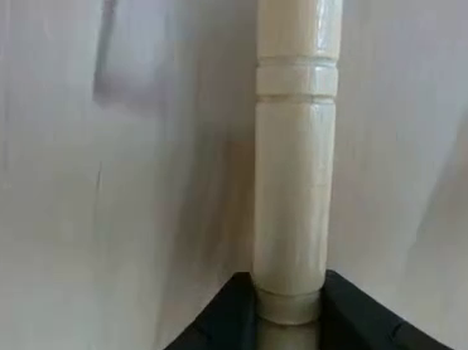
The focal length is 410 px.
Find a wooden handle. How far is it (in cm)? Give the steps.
Position in the image: (298, 23)
Edges: (256, 159), (331, 163)
Span in the image = sqrt((331 - 256)^2 + (163 - 159)^2) = 75 px
Actual span: about 1.6 cm
Distance = focal length * actual span / span in the image = 410 * 1.6 / 75 = 8.7 cm
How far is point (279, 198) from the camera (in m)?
0.087
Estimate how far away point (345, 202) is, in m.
0.111
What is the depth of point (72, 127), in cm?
9.9
